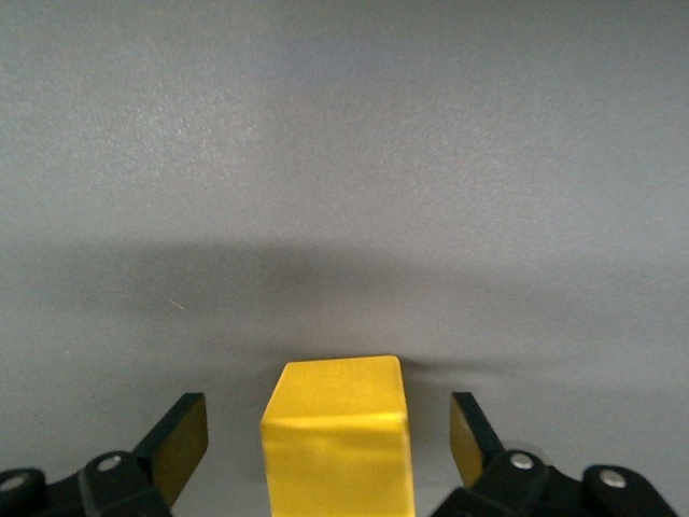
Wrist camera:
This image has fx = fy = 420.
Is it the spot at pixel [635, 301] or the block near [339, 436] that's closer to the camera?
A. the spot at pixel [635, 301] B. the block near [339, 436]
B
